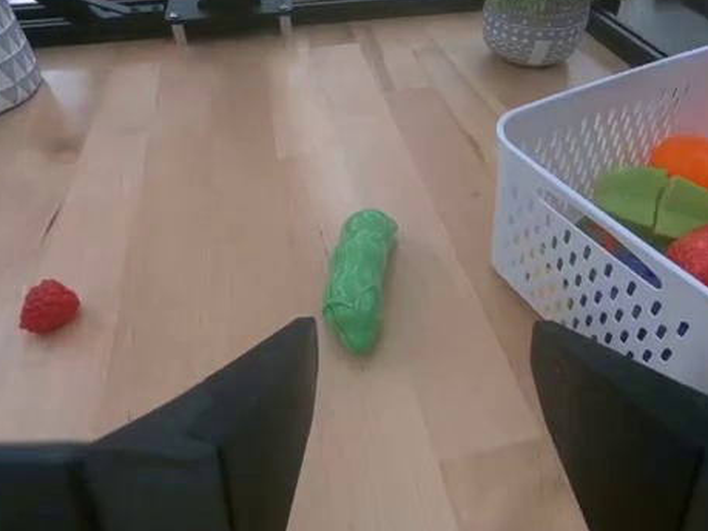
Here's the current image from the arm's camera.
The patterned plant pot @ (x=532, y=37), when compared with the red strawberry @ (x=50, y=307) in the photo, sits on the right.
For the red strawberry @ (x=50, y=307) versus the patterned plant pot @ (x=532, y=37) in the camera frame, the vertical direction is down.
In terms of distance from the viewer, the red strawberry @ (x=50, y=307) is, compared with the patterned plant pot @ (x=532, y=37), closer.
